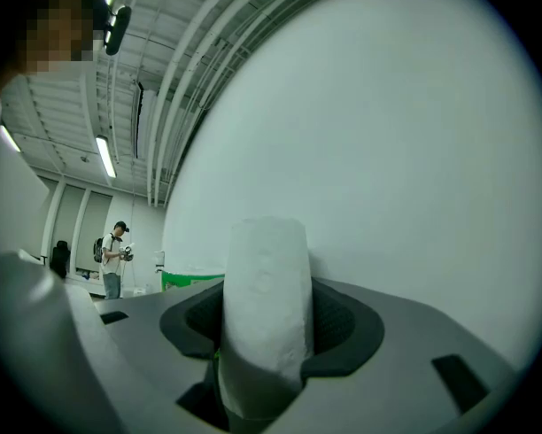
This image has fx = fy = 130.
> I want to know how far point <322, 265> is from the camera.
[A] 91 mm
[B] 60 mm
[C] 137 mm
[A]
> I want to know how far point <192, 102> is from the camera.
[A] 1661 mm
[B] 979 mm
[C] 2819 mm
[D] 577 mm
[B]
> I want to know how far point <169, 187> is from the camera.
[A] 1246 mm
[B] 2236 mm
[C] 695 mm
[B]
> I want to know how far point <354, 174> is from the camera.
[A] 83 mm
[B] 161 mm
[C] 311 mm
[A]
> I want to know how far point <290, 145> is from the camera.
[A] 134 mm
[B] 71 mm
[A]
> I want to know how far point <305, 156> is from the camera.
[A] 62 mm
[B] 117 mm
[B]
